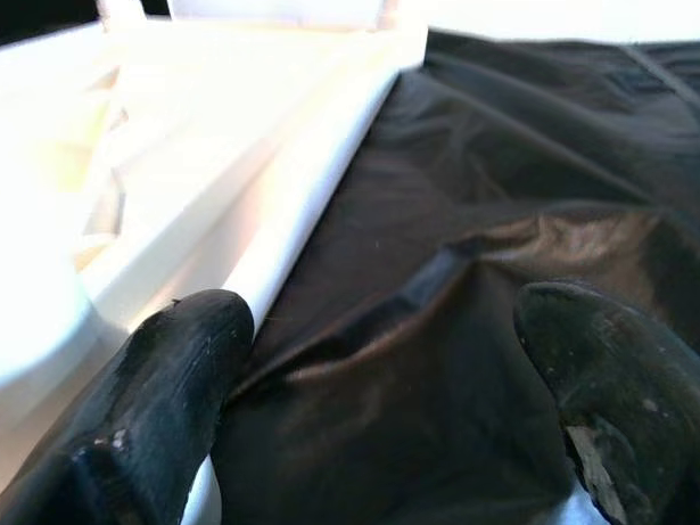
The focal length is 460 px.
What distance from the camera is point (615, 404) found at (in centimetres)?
7.0

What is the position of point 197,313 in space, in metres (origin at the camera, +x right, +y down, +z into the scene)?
(-0.027, 0.009, 0.081)

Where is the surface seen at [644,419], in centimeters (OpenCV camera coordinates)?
(4.1, 2.2, 6.4)

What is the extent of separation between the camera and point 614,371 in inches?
2.69

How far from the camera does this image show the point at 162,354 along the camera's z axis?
0.068m

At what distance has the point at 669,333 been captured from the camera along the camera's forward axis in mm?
75

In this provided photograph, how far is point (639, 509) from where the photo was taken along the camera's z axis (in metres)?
0.070

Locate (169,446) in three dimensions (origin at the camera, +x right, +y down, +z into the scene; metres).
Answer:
(-0.024, 0.025, 0.061)

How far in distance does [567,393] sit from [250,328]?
0.066m

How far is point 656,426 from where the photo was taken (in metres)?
0.063

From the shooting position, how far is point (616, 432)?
0.072 meters

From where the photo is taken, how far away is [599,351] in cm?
7.3

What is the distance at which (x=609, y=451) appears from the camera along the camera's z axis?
74mm

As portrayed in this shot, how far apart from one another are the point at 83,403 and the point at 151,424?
0.034 ft
